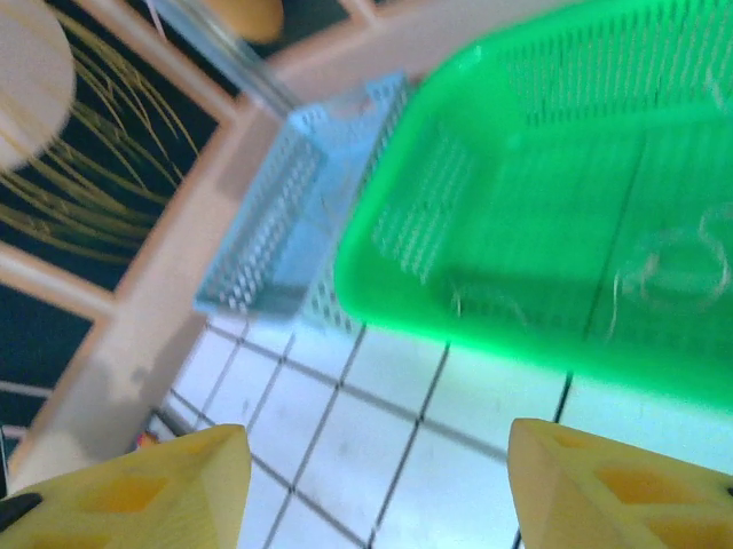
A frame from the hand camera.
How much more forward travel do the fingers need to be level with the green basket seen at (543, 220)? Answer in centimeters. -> 28 centimeters in the pointing direction.
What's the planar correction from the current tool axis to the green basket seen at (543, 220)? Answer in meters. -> It's 0.14 meters to the right and 0.05 meters down in the gripper's frame.
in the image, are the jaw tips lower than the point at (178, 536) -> No.
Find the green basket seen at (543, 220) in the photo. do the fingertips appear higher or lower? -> The fingertips are lower in the photo.
